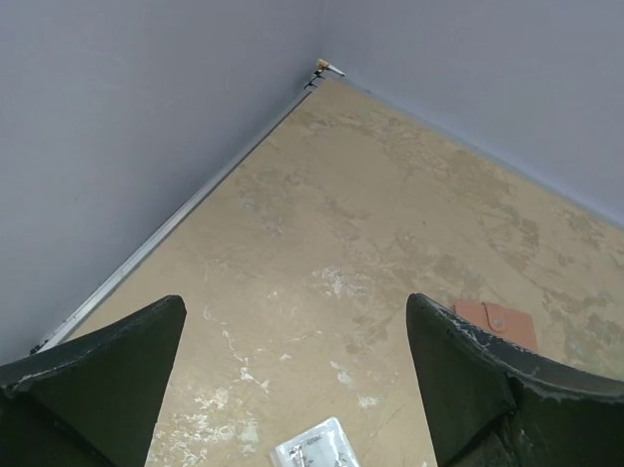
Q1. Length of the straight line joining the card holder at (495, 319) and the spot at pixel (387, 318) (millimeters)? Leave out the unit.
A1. 136

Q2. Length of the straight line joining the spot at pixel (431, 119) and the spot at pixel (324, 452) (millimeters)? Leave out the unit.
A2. 556

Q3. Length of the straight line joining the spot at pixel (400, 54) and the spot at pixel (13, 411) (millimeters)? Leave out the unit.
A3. 695

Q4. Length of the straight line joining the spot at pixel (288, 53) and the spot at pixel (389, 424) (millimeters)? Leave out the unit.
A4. 550

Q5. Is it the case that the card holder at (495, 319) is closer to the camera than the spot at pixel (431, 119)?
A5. Yes.

